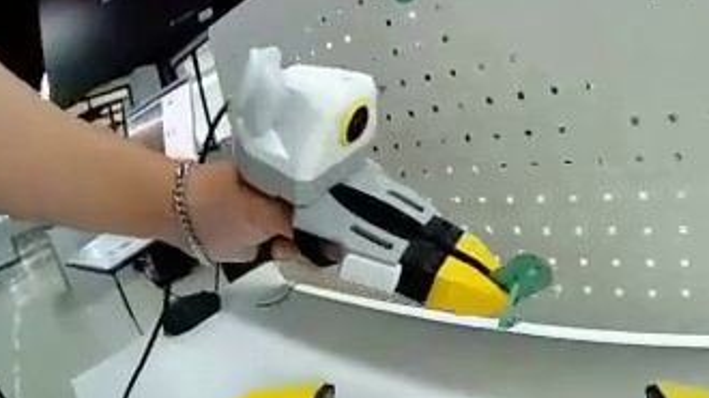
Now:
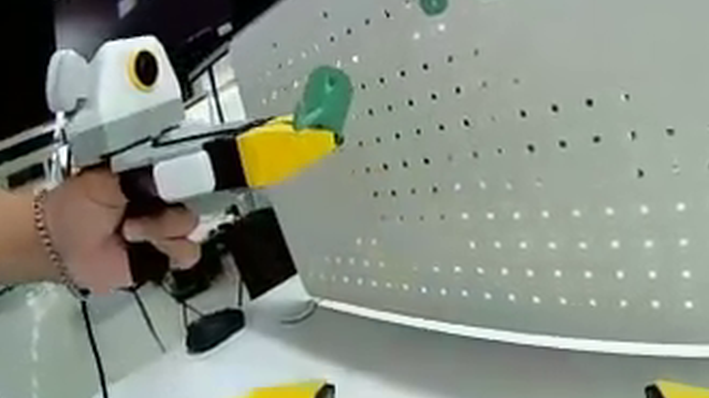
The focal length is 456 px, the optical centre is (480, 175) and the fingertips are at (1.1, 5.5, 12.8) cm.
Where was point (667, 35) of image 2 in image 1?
[632, 26]
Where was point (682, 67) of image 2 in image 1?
[646, 58]
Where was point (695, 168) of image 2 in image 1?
[658, 158]
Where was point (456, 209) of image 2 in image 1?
[424, 193]
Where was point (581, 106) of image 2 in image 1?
[546, 94]
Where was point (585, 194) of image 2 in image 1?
[550, 181]
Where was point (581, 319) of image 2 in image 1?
[548, 306]
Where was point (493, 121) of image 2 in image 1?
[460, 108]
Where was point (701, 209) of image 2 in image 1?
[665, 199]
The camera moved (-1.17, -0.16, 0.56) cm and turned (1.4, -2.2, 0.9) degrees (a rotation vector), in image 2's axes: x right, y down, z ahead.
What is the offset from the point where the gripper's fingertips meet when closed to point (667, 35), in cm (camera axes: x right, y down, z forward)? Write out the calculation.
Match in image 1: (632, 26)
Lens distortion: too large to triangulate
Depth: about 25.4 cm
Right of the camera: about 11.4 cm
Down from the camera: about -8.6 cm
From the fingertips = (right, down, depth) - fingertips = (11.4, -8.6, 25.4) - (1.1, 5.5, 12.8) = (10.3, -14.1, 12.6) cm
Would the fingertips close on that exact spot? no
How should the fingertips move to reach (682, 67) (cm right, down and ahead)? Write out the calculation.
Match in image 1: (646, 58)
Lens distortion: too large to triangulate
Depth: about 25.6 cm
Right of the camera: about 12.4 cm
Down from the camera: about -6.6 cm
From the fingertips = (right, down, depth) - fingertips = (12.4, -6.6, 25.6) - (1.1, 5.5, 12.8) = (11.3, -12.1, 12.8) cm
Would the fingertips close on that exact spot? no
